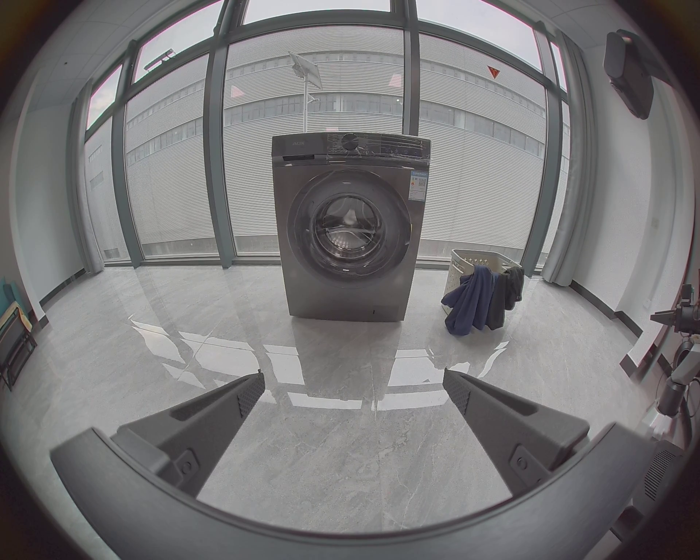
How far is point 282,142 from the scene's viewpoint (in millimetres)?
579

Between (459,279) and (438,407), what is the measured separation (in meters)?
0.61

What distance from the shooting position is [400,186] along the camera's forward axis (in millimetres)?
650

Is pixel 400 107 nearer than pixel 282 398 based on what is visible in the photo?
No

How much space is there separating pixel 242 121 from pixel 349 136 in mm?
1214

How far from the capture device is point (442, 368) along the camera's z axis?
0.70 m

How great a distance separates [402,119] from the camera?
1083mm

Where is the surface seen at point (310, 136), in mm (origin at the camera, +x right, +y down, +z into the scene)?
(-138, -511, 573)

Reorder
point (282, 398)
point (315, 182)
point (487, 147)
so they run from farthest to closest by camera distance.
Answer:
point (487, 147) → point (315, 182) → point (282, 398)

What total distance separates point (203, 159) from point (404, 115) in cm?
159.7

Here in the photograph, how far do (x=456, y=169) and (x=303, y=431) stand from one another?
1871 millimetres

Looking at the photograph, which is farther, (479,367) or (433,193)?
(433,193)

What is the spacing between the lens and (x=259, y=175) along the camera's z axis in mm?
1292

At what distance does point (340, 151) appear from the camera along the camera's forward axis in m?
0.59

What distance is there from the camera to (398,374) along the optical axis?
27.08 inches

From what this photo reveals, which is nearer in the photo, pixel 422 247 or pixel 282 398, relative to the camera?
pixel 282 398

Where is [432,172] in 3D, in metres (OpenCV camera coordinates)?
(0.656, -0.840, 1.298)

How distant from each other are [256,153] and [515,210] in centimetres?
234.5

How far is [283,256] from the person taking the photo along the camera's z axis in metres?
0.80

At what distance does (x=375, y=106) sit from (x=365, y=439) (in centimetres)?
182.9

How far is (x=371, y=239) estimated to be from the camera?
75.8 cm

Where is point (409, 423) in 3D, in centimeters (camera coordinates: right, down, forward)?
(19.5, 47.0, 51.3)

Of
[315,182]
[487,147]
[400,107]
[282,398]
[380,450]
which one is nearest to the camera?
[380,450]
